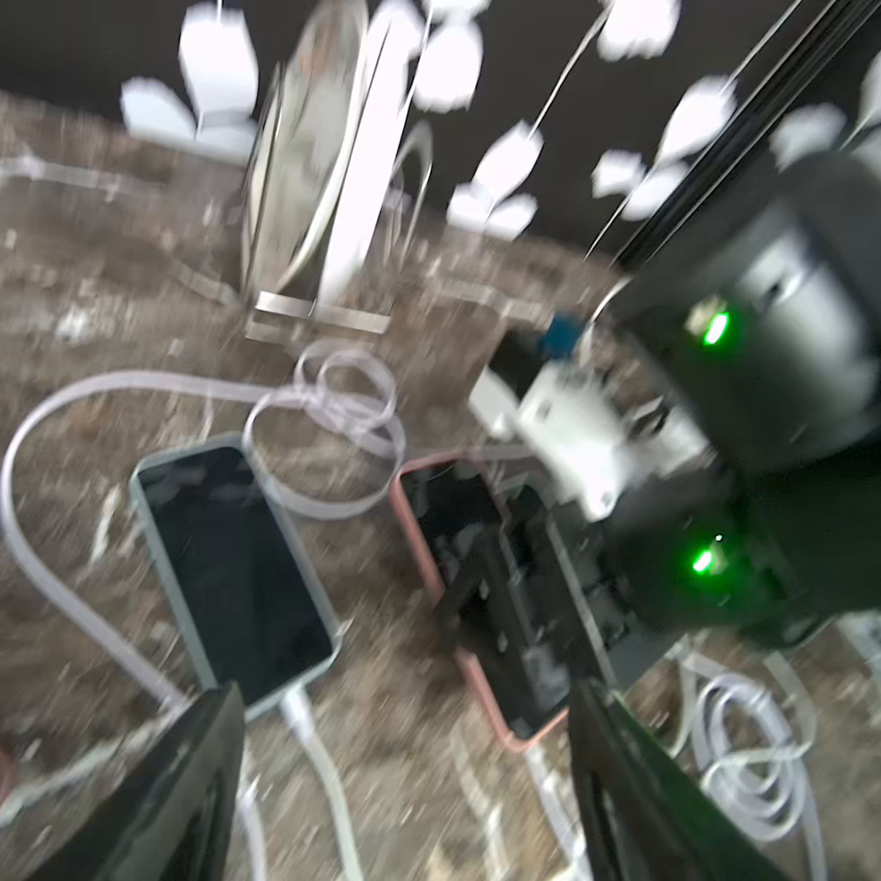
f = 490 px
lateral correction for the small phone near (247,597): Left.
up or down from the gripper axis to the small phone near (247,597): Down.
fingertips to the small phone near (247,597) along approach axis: 14.8 cm.
